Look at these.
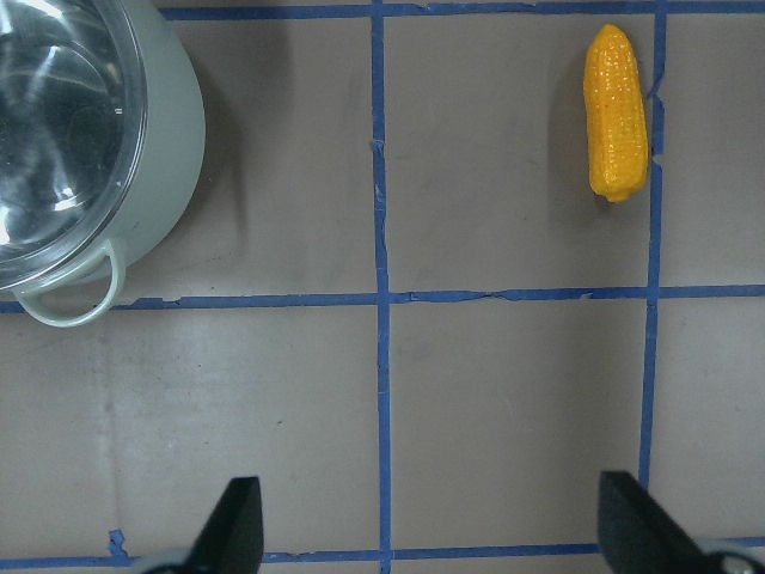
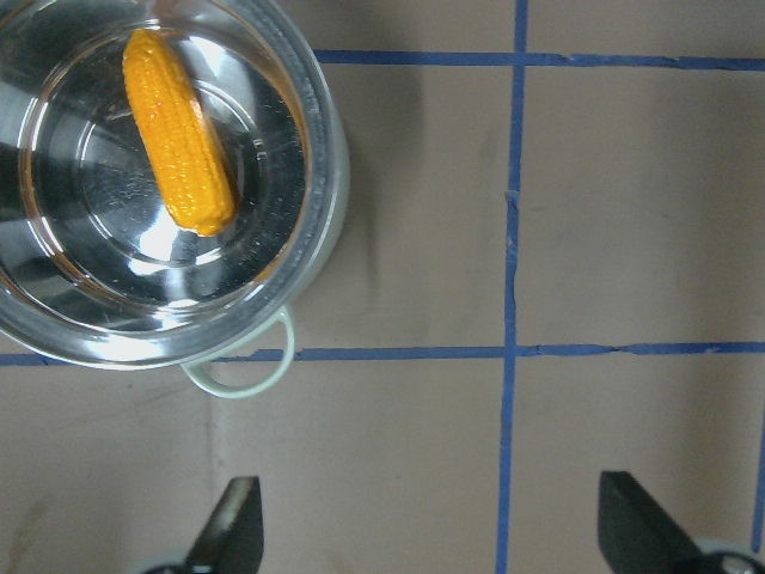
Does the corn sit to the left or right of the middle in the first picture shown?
right
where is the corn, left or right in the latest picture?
left
